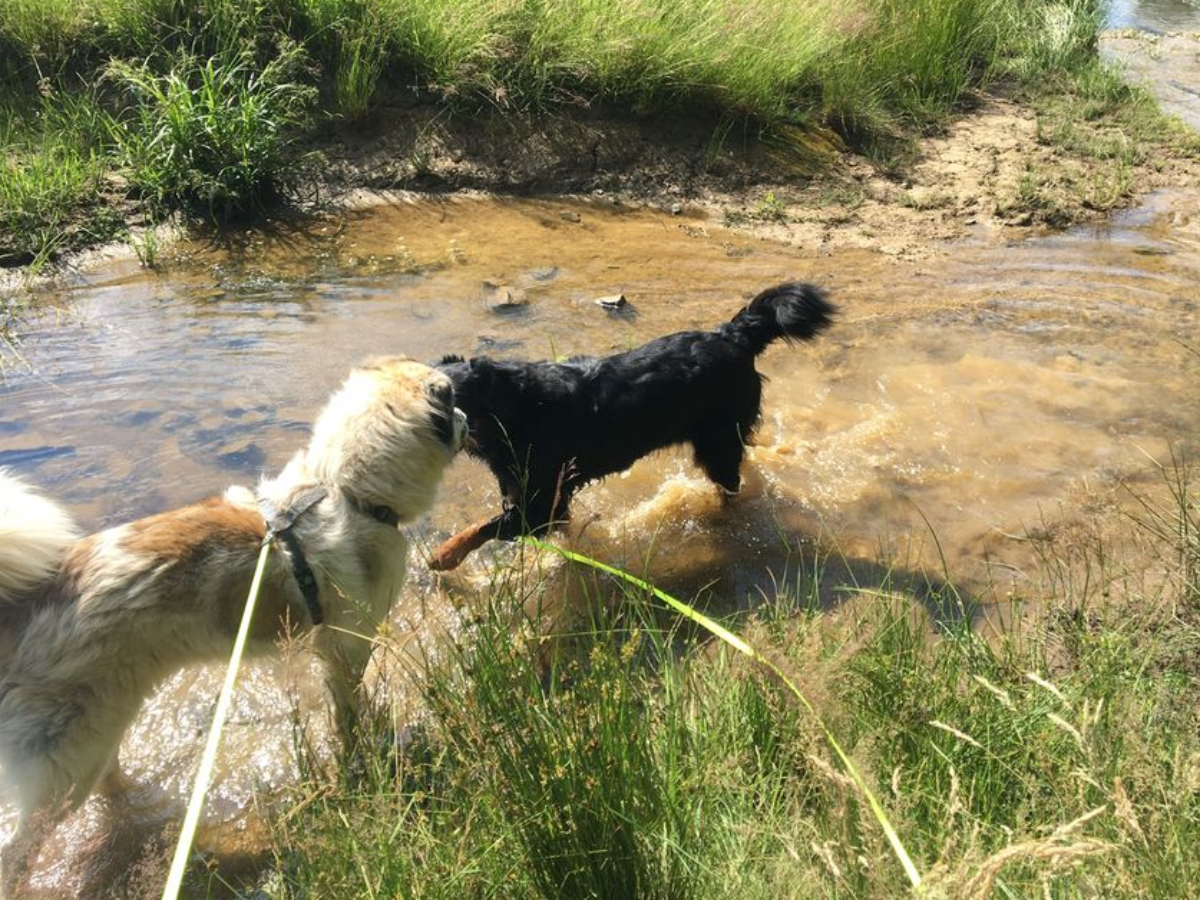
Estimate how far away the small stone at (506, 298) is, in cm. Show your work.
Endpoints: (483, 292), (529, 304)
Actual span: about 29.7 cm
Apparent span = sqrt((529 - 483)^2 + (304 - 292)^2) = 48 px
Focal length: about 940 px
Distance = focal length * actual span / apparent span = 940 * 29.7 / 48 = 581.6 cm
